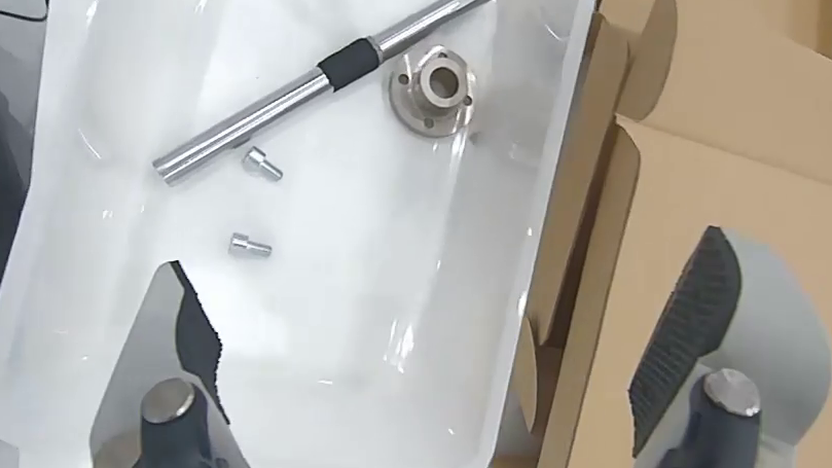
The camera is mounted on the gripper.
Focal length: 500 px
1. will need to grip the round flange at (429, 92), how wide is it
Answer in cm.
Best guess: 5.2 centimeters.
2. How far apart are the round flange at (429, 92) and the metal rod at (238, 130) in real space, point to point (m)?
It comes to 0.108 meters.
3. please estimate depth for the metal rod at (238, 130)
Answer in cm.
Its depth is about 26.9 centimeters.
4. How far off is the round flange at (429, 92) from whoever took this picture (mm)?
Approximately 289 millimeters.
